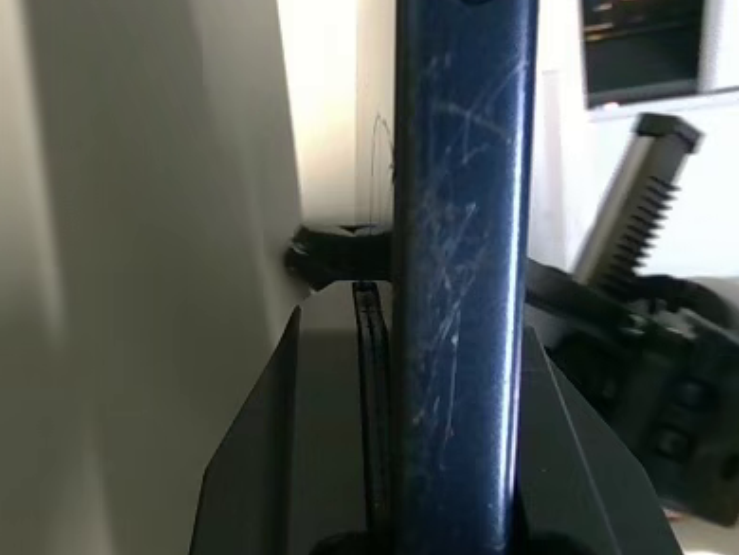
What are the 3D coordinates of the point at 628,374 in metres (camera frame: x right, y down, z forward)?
(0.055, 0.021, 0.163)

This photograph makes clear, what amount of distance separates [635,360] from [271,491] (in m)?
0.12

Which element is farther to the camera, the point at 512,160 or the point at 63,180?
the point at 63,180

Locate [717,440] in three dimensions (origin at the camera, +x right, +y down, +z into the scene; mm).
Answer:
(71, 33, 157)

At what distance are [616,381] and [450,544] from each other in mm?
114

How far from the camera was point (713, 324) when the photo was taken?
0.17 metres

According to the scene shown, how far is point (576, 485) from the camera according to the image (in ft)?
0.21

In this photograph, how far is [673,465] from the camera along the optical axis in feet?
0.52

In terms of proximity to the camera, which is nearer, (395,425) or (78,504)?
(395,425)

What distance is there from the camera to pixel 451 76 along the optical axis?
0.188 ft

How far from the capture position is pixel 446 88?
0.06 m

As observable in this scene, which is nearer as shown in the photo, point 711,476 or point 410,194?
point 410,194

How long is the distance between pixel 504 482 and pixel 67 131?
2.79 inches

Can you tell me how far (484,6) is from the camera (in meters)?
0.06

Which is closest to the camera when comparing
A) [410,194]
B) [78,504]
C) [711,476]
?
[410,194]

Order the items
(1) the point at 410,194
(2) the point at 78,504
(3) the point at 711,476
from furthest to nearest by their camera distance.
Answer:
1. (3) the point at 711,476
2. (2) the point at 78,504
3. (1) the point at 410,194

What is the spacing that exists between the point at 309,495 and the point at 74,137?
61mm

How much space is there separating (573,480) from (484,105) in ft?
0.11

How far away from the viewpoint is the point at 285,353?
0.08 metres

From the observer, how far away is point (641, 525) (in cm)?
6.3

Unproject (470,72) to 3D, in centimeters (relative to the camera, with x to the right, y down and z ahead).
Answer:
(0.8, -1.6, 5.7)

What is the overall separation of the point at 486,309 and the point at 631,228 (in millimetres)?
130

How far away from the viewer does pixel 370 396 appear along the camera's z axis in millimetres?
71
